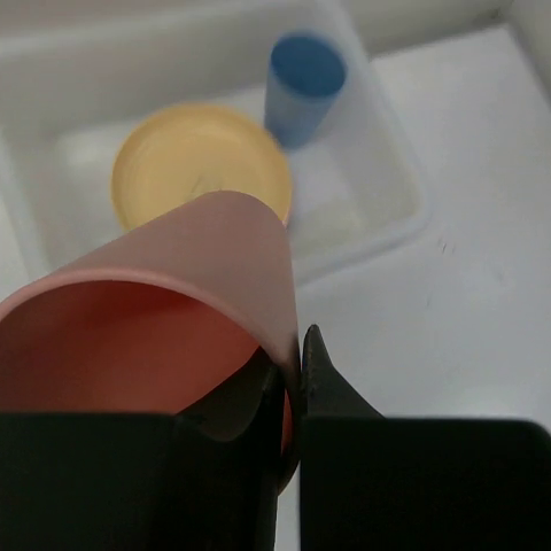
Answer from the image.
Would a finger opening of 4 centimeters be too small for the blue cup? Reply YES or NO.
YES
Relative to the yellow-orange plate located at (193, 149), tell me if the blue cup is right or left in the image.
right
